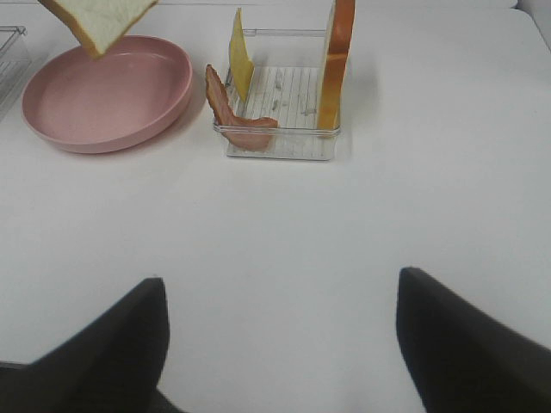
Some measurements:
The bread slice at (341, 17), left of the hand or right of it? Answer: Right.
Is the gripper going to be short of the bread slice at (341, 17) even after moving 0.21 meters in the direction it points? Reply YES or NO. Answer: YES.
